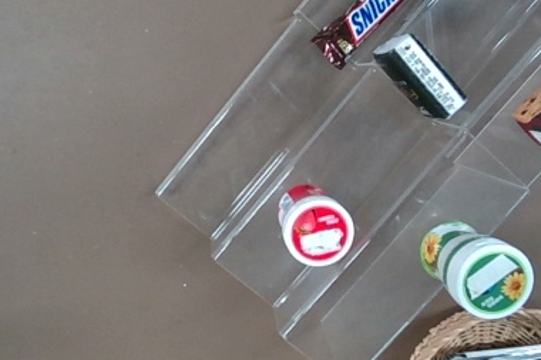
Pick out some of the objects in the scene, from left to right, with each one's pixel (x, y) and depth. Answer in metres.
white red round container: [316, 229]; 0.398 m
small black box: [403, 59]; 0.421 m
white green round container: [487, 276]; 0.376 m

